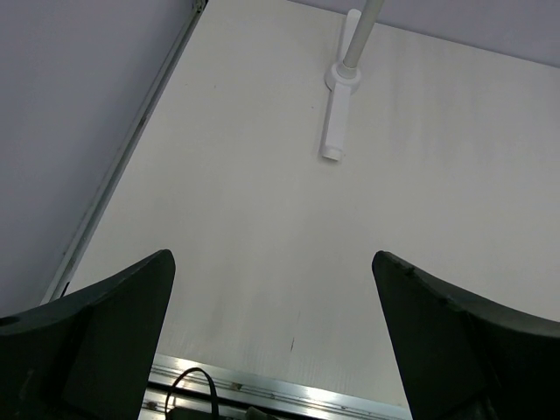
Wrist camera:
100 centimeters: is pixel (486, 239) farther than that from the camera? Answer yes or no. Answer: no
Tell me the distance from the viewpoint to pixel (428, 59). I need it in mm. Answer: It's roughly 681 millimeters from the lens.
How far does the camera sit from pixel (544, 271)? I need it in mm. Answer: The camera is 501 millimeters from pixel (544, 271).
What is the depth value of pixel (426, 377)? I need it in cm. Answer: Maybe 9.7 centimeters.
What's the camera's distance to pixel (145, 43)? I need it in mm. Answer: 550 millimeters from the camera.
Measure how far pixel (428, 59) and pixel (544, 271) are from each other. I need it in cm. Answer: Around 44.6 centimeters, point to point.
